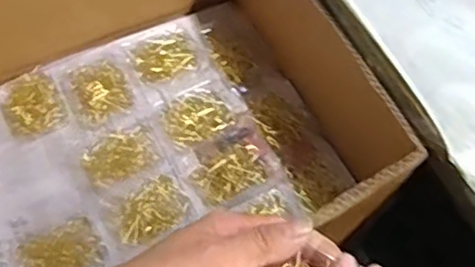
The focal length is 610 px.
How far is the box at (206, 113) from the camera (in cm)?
62.7
